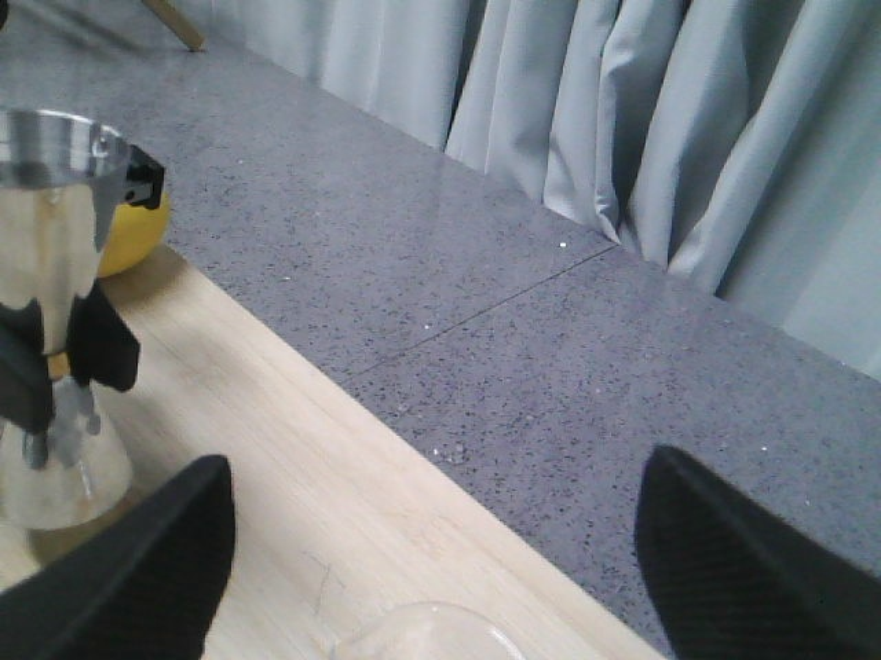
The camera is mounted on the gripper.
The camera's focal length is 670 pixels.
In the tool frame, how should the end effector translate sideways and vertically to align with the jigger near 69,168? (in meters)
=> left by 0.097, then up by 0.045
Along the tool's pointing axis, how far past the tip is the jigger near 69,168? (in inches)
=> 3.2
